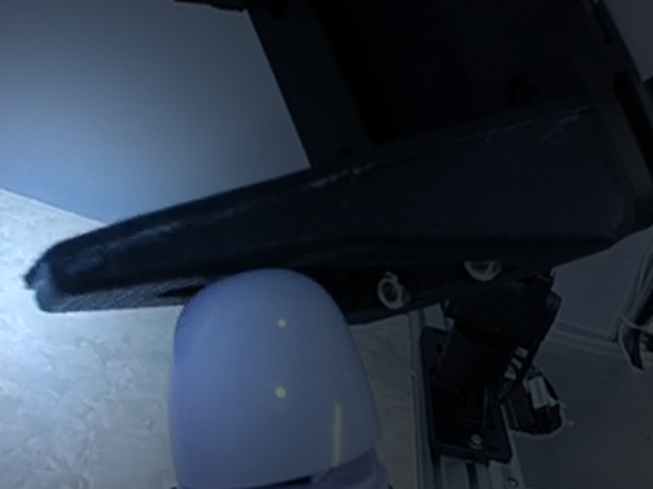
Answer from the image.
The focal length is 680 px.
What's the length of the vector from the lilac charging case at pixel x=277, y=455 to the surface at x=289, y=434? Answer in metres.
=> 0.003 m
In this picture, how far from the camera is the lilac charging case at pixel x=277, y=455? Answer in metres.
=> 0.069 m
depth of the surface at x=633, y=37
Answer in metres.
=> 0.109 m
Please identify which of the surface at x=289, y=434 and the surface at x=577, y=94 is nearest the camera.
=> the surface at x=289, y=434
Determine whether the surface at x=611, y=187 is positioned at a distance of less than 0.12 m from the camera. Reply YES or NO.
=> YES
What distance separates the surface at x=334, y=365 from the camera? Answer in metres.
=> 0.075 m
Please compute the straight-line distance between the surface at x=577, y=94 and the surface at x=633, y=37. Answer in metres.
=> 0.026 m
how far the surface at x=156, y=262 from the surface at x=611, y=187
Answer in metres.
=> 0.064 m
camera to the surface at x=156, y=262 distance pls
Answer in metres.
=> 0.077 m
